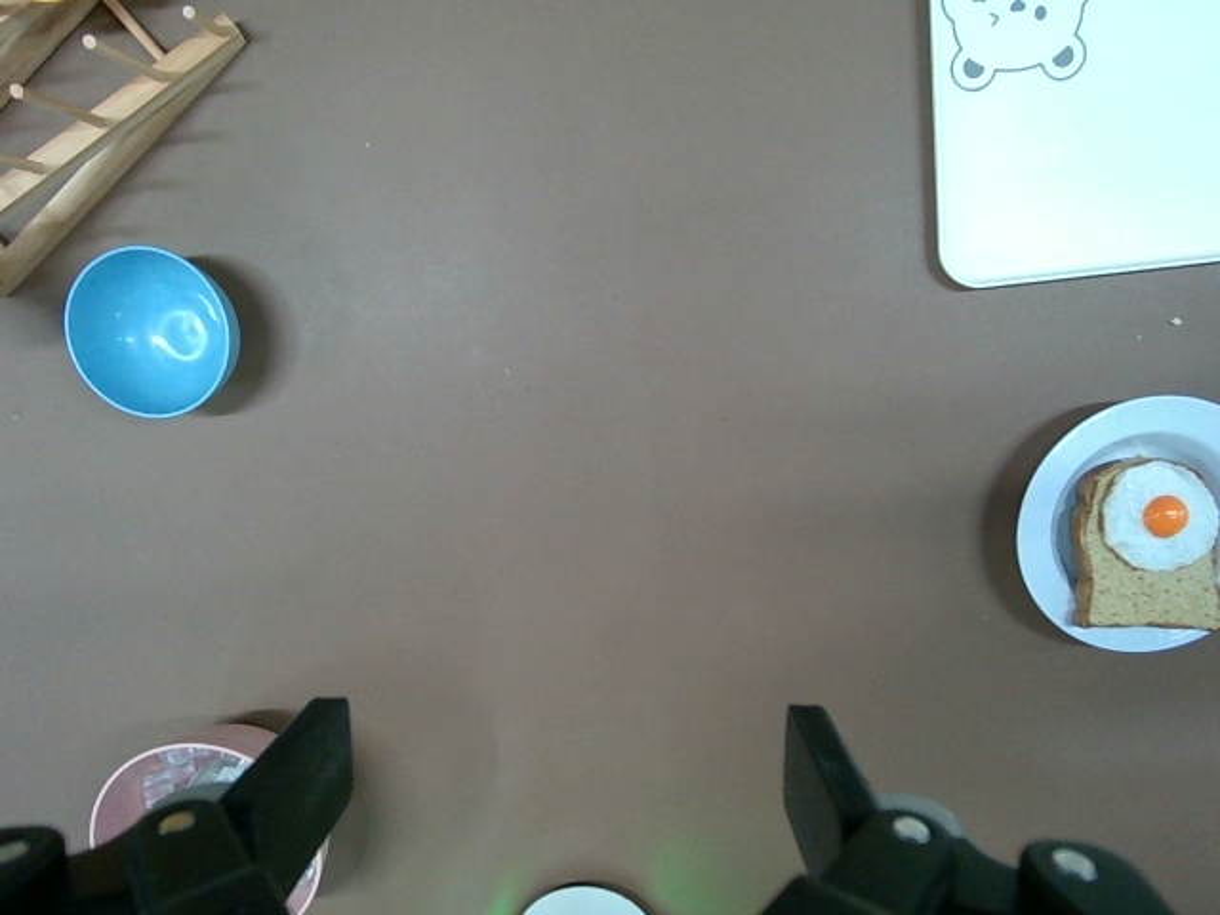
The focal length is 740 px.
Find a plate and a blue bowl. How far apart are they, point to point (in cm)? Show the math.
Plate: pixel (1154, 427), depth ~ 60.1 cm
Blue bowl: pixel (149, 325), depth ~ 61.8 cm
Difference across the image ~ 83.9 cm
Depth difference = 61.8 - 60.1 = 1.7 cm
Total distance = sqrt(difference across the image**2 + depth difference**2) = sqrt(83.9**2 + 1.7**2) = 83.9 cm
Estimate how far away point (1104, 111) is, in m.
0.585
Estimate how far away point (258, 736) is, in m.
0.660
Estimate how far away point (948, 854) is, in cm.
10.1
